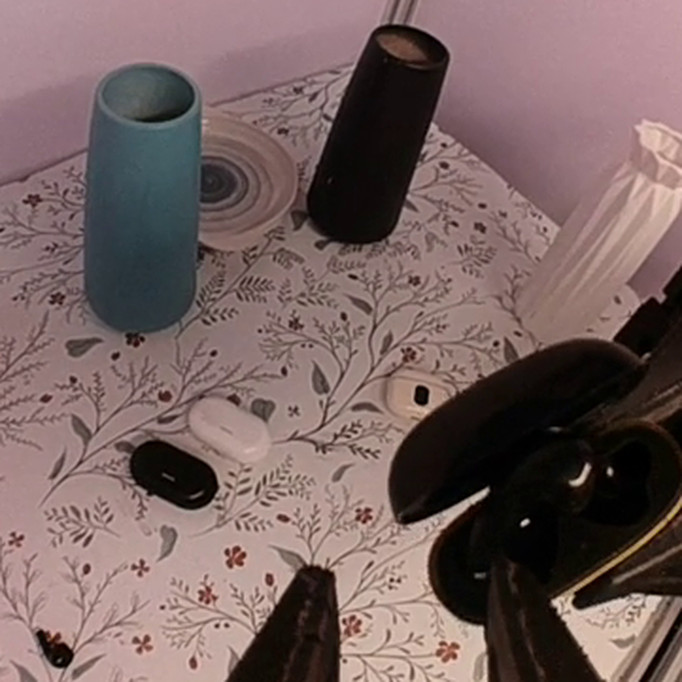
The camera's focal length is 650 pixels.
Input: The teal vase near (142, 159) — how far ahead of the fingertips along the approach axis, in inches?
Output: Looks like 12 in.
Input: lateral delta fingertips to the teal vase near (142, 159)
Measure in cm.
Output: I'd say 17 cm left.
